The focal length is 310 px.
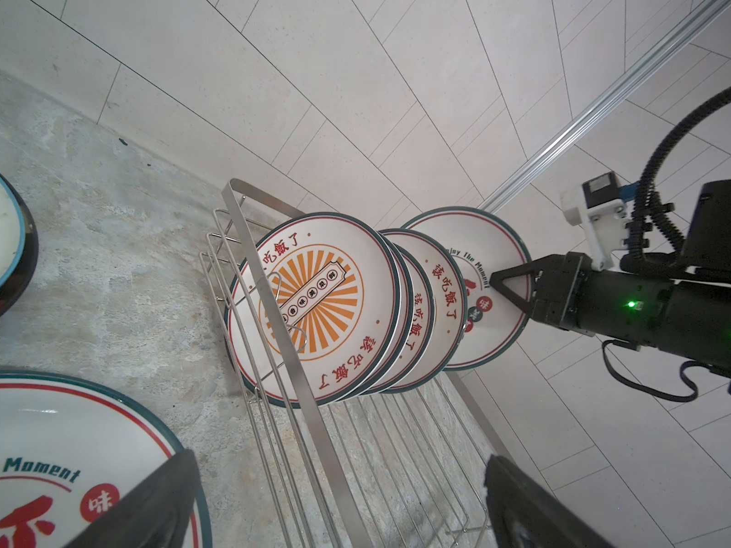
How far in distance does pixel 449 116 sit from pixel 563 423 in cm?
65.8

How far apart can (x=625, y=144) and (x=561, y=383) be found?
21.13 inches

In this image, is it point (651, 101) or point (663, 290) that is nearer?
point (663, 290)

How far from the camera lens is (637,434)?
619mm

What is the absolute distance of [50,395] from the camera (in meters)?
0.162

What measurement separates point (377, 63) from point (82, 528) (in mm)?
620

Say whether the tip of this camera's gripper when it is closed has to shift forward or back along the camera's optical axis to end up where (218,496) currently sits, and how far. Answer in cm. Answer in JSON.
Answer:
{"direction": "forward", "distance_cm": 12.1}

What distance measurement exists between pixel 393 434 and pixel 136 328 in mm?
342

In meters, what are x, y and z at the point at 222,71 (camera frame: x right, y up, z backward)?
(-0.209, 0.271, -0.441)

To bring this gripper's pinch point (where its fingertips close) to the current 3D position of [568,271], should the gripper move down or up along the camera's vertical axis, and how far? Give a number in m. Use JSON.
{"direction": "up", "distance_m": 0.057}

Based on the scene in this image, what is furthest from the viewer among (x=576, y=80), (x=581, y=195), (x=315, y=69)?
(x=576, y=80)

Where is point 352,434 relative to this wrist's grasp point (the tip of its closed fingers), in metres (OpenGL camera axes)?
(-0.009, -0.128, -0.273)

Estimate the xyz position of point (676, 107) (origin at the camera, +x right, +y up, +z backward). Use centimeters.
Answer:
(66.3, 33.2, -74.1)

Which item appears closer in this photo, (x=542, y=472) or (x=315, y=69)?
(x=315, y=69)

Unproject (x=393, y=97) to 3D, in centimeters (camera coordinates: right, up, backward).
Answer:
(4.7, 29.9, -58.2)

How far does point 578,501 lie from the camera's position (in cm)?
63.4

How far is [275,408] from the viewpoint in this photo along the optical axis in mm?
303

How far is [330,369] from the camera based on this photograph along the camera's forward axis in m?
0.260

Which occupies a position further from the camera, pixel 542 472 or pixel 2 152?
pixel 542 472

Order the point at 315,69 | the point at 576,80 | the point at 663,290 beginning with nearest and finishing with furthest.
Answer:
the point at 663,290
the point at 315,69
the point at 576,80

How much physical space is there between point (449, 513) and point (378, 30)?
0.668 m

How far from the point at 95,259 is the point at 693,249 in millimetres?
487

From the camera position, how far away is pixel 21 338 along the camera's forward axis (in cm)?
18.3

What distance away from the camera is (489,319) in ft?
1.261

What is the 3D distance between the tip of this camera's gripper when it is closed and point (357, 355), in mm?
167

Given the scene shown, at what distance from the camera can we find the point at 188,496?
7.7 centimetres

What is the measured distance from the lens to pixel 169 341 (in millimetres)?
262
